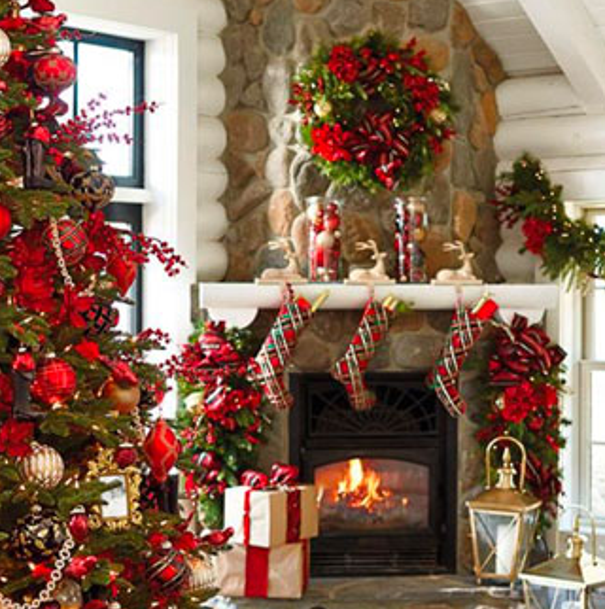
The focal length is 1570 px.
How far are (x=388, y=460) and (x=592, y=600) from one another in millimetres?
1175

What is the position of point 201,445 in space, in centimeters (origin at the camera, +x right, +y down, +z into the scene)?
(-42, 59, 658)

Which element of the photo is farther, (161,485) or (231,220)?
(231,220)

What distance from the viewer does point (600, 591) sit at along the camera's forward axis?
6080 mm

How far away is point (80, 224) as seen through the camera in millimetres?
3594

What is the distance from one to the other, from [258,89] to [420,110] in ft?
2.46

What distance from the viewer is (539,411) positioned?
681cm

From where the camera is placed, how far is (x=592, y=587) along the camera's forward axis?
5.98 m

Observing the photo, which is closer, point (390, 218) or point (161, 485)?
point (161, 485)

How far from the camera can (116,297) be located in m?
3.69

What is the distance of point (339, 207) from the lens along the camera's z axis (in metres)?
6.72

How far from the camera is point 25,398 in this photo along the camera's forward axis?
11.2 ft

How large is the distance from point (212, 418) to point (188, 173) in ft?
3.44

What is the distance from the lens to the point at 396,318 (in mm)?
6728

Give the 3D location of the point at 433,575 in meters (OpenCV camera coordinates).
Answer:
(0.57, 1.18, 6.80)

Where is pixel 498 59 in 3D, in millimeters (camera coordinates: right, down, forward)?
(899, -1124, 7257)

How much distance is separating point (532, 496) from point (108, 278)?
3.36 m

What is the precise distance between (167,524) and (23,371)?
53 cm

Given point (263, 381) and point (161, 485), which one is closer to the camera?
point (161, 485)

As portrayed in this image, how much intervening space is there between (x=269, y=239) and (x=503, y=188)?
114 cm

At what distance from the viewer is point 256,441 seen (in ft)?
21.8
